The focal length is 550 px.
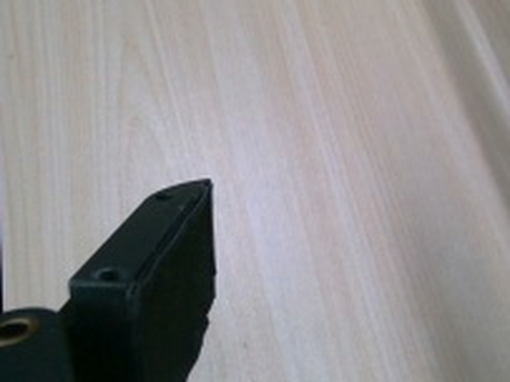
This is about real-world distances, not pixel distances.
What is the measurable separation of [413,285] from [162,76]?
138 mm

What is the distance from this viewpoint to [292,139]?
21.1 centimetres

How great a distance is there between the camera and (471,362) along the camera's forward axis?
165 millimetres

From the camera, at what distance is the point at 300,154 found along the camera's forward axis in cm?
20.8

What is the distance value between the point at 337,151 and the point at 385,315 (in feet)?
0.20

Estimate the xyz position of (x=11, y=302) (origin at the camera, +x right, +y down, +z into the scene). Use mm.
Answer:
(-95, 44, 232)

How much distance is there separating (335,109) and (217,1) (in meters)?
0.08

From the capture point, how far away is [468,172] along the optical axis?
0.18 m

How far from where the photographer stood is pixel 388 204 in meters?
0.19

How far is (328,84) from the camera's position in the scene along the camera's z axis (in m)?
0.21

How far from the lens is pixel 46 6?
11.07 inches

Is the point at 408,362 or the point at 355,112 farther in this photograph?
the point at 355,112

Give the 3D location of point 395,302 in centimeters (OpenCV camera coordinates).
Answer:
(4.7, 3.7, 17.9)

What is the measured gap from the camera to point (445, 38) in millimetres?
201

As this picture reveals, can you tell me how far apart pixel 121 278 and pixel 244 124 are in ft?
0.50

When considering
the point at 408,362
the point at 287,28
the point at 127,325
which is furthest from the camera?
the point at 287,28

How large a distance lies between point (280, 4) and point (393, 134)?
0.08m

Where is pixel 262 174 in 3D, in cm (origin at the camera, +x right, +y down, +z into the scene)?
(0.4, -0.6, 21.1)

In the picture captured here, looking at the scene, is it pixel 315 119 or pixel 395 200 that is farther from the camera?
pixel 315 119

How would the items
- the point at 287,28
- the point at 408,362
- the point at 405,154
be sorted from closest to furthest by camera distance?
the point at 408,362
the point at 405,154
the point at 287,28

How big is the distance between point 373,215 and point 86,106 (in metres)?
0.14

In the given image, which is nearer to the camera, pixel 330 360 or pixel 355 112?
pixel 330 360

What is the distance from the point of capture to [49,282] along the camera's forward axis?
229 millimetres
